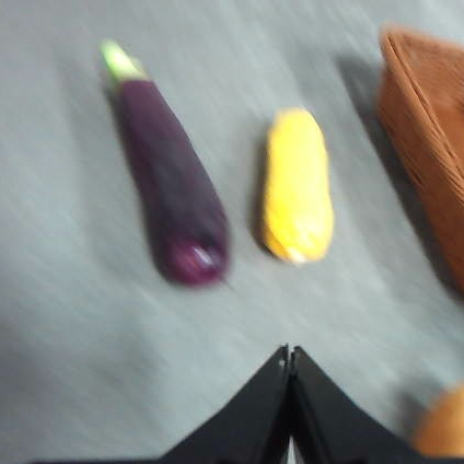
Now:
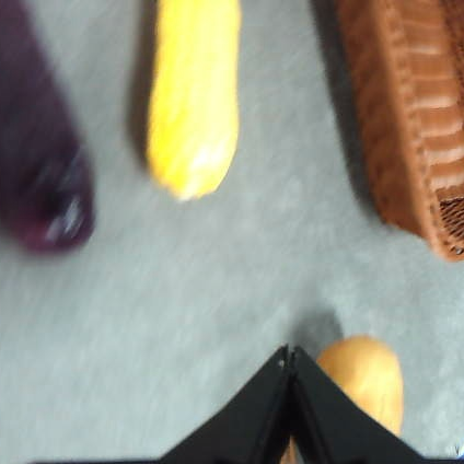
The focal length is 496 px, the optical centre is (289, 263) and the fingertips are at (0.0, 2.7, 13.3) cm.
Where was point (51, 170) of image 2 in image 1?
[203, 223]
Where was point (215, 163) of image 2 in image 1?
[319, 234]
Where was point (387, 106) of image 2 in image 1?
[456, 205]
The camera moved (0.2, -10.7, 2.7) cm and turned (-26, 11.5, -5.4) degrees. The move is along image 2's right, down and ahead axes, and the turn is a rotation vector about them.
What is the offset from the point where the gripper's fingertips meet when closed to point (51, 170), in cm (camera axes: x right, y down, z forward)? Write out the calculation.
In image 1: (203, 223)
Lens distortion: small
Without the rotation = (203, 223) rotated by (26, -11.5, 5.4) degrees = (87, -59)
Disparity in y = -59 - 170 = -229 px
Pixels from centre = -59 - 263 = -322 px
Depth = (focal length · move down - pixels from centre · move ahead) / disparity = (496 · (-10.7) - (-322) · 2.7) / (-229) = (-5307.2 - (-869.4)) / (-229) = -4437.8 / (-229) = 19.4 cm
Right of the camera = (x - centre x) · depth / focal length = (51 - 289) · 19.4 / 496 = -9.3 cm
Down from the camera = (y - centre y) · depth / focal length = (170 - 263) · 19.4 / 496 = -3.6 cm
From the fingertips = (right, down, depth) - fingertips = (-9.3, -3.6, 19.4) - (0.0, 2.7, 13.3) = (-9.3, -6.3, 6.1) cm
Between the fingers? no
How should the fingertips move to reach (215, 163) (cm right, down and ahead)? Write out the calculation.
In image 1: (319, 234)
Lens distortion: small
Without the rotation = (319, 234) rotated by (26, -11.5, 5.4) degrees = (229, -19)
Disparity in y = -19 - 163 = -182 px
Pixels from centre = -19 - 263 = -282 px
Depth = (focal length · move down - pixels from centre · move ahead) / disparity = (496 · (-10.7) - (-282) · 2.7) / (-182) = (-5307.2 - (-761.4)) / (-182) = -4545.8 / (-182) = 25.0 cm
Right of the camera = (x - centre x) · depth / focal length = (215 - 289) · 25.0 / 496 = -3.7 cm
Down from the camera = (y - centre y) · depth / focal length = (163 - 263) · 25.0 / 496 = -5.0 cm
From the fingertips = (right, down, depth) - fingertips = (-3.7, -5.0, 25.0) - (0.0, 2.7, 13.3) = (-3.7, -7.7, 11.7) cm
Between the fingers? no
